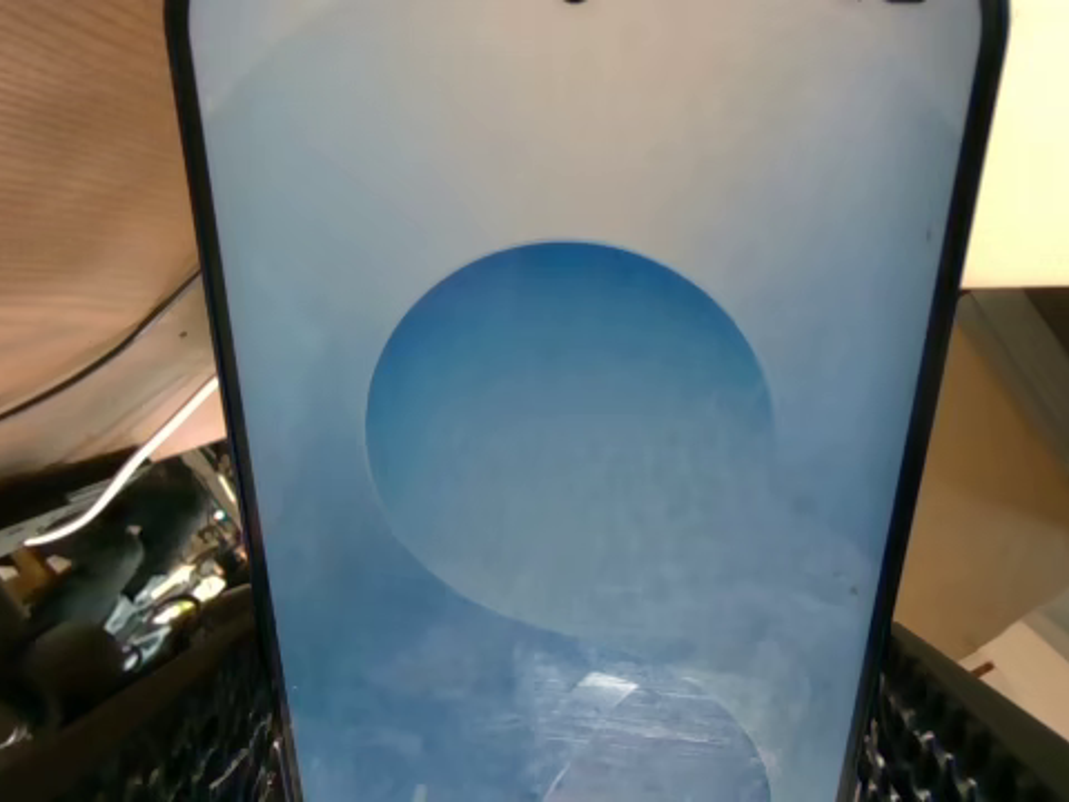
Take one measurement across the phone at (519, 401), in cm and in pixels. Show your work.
Actual size ≈ 7.1 cm
Edges: (226, 401), (932, 401)
Apparent size = 932 - 226 = 706 px
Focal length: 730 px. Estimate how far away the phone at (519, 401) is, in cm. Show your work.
Depth = focal length * actual size / apparent size = 730 * 7.1 / 706 = 7.3 cm
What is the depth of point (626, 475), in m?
0.075
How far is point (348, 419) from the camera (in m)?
0.073
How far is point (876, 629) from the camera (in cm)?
8.2
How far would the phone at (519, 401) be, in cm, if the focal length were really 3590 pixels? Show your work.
Depth = focal length * actual size / apparent size = 3590 * 7.1 / 706 = 36.1 cm
